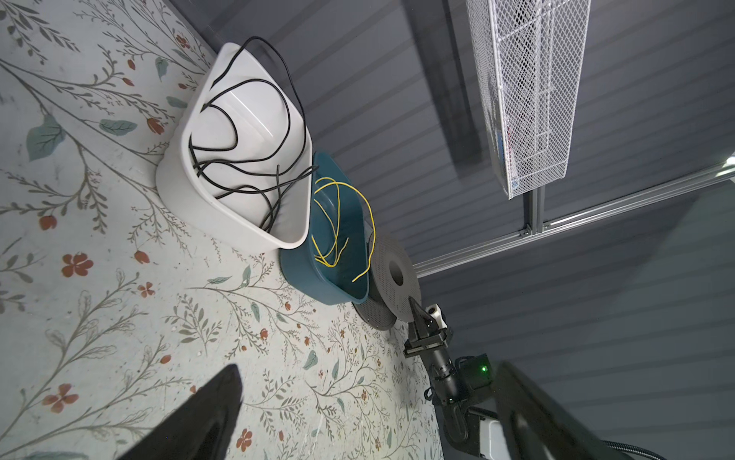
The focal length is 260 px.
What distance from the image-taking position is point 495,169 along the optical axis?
1.865ft

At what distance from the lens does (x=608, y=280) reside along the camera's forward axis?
732 mm

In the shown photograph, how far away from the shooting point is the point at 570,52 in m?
0.33

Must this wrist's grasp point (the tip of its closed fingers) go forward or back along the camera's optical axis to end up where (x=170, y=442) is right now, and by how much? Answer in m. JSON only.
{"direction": "back", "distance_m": 0.032}

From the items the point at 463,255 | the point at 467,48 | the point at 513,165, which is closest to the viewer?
the point at 467,48

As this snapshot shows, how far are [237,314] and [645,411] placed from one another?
2.925ft

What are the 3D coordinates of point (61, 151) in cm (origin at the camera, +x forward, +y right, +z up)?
(19.5, -23.2, 5.6)

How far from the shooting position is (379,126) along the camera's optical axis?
0.54m

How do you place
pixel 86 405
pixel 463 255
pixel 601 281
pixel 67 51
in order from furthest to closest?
pixel 463 255 > pixel 601 281 > pixel 67 51 > pixel 86 405

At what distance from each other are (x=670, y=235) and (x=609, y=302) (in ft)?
0.80

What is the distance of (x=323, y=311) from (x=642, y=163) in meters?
0.89

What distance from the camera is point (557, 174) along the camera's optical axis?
1.674ft

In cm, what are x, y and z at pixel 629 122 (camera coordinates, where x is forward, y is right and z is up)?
(57.5, 58.5, 22.6)

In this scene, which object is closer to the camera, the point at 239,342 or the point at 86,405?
the point at 86,405

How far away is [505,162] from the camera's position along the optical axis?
0.47 meters

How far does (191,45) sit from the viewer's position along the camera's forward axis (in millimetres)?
347

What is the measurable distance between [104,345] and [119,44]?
27.1 cm

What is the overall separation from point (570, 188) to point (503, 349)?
47.9cm

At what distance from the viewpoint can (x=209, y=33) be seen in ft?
1.32

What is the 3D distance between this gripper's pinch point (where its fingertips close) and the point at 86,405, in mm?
202

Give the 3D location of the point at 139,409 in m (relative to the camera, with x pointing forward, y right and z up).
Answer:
(0.188, -0.167, -0.122)

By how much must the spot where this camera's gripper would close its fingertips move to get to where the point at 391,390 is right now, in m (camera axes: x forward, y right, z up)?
(0.450, 0.051, -0.264)

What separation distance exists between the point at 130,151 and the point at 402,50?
405 millimetres

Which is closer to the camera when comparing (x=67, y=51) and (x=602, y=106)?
(x=67, y=51)

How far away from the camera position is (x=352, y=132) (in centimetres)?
55.1

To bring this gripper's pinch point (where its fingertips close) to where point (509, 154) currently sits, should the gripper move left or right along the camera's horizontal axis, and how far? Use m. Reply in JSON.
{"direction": "right", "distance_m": 0.251}

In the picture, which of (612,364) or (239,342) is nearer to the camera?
(239,342)
